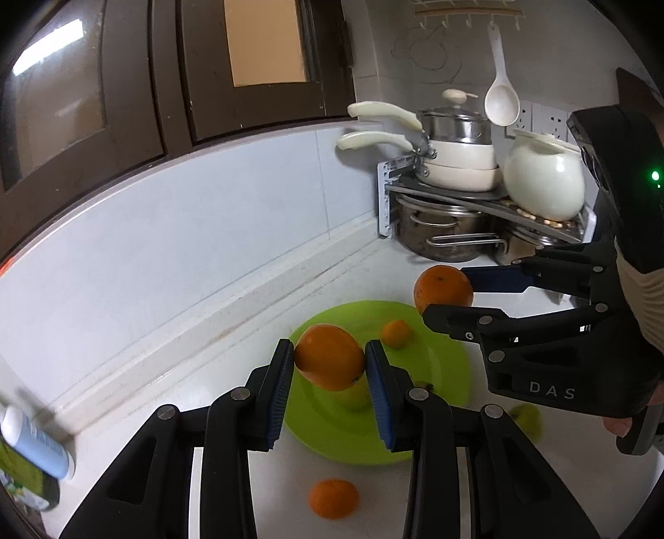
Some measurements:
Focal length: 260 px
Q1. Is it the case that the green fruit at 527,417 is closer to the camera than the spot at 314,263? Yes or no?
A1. Yes

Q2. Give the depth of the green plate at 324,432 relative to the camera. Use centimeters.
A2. That's 21.3 centimeters.

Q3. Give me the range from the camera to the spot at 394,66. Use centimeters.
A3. Close to 37.2 centimeters.

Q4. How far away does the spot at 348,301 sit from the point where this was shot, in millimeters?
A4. The camera is 390 millimeters from the spot at 348,301.

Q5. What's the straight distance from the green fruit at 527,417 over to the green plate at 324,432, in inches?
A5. It comes to 7.7 inches.

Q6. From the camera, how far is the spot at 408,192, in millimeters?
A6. Its depth is about 428 millimeters.

